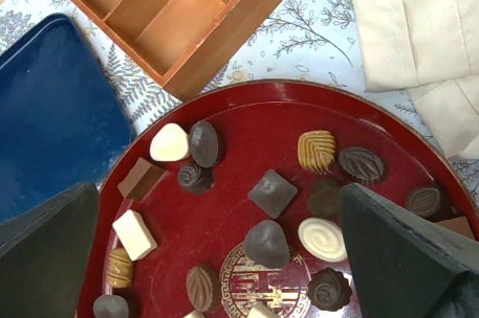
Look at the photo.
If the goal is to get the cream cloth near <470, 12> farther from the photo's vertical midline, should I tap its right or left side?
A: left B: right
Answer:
A
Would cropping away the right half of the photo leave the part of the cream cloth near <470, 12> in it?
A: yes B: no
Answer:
B
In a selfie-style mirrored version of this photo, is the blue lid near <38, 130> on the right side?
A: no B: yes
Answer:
B
